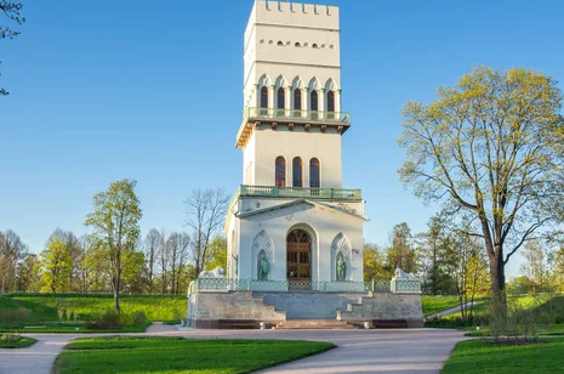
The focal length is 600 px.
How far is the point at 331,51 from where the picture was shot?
4483cm

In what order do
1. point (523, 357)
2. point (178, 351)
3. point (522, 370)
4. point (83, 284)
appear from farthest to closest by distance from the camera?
point (83, 284), point (178, 351), point (523, 357), point (522, 370)

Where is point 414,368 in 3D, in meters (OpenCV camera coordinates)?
(3.05, 4.18, 13.78)

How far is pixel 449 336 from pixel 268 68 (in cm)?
2521

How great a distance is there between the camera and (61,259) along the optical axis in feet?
214

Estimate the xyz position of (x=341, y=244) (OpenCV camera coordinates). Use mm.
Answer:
(3926, 3813, 39657)

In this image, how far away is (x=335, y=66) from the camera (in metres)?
44.6

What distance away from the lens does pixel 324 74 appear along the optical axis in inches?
1744

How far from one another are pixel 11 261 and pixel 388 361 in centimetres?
7094

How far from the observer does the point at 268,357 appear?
619 inches

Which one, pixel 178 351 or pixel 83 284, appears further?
pixel 83 284

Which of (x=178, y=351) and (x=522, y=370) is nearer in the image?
(x=522, y=370)

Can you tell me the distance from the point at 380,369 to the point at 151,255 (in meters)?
67.9

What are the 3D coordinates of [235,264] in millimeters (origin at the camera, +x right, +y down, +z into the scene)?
(-3192, 5327, 41276)

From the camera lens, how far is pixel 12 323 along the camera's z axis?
3464 centimetres

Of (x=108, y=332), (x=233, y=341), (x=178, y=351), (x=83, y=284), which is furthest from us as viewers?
(x=83, y=284)

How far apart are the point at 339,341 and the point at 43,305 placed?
39.2m

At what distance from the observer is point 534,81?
2974 centimetres

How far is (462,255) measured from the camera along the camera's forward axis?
43949 mm

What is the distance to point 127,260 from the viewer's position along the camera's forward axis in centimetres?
4930

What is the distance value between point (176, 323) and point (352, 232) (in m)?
14.3

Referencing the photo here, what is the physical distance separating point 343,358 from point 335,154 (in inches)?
1092
